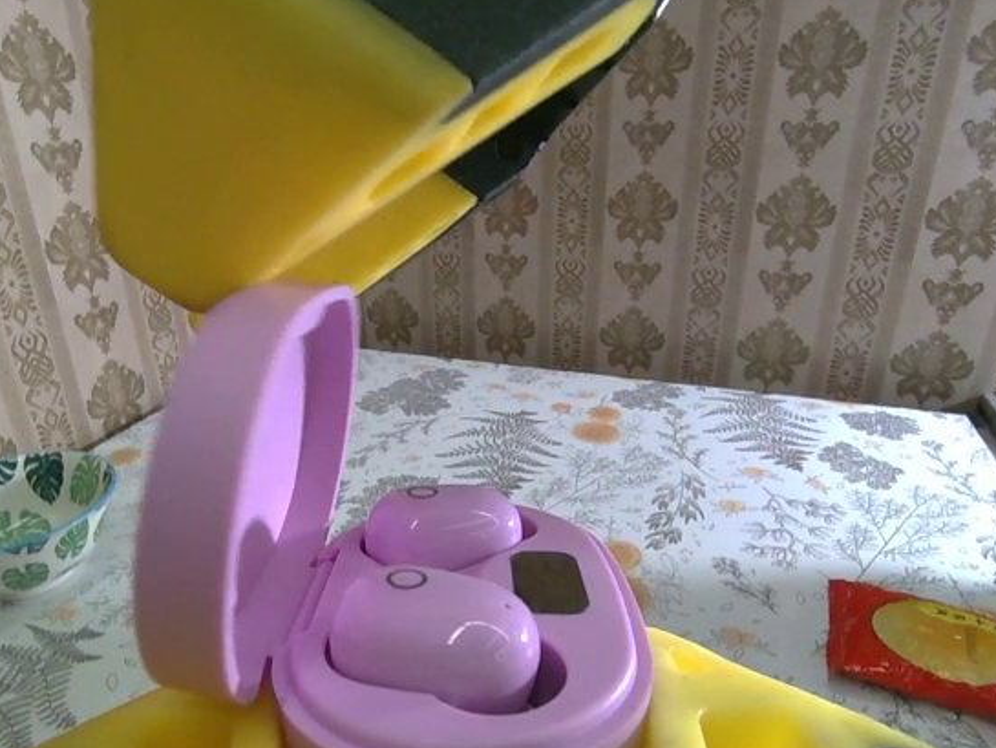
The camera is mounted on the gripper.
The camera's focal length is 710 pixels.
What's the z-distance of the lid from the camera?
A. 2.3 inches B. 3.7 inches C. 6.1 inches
A
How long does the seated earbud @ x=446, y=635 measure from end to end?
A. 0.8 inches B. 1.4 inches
A
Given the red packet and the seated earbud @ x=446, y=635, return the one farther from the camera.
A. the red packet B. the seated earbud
A
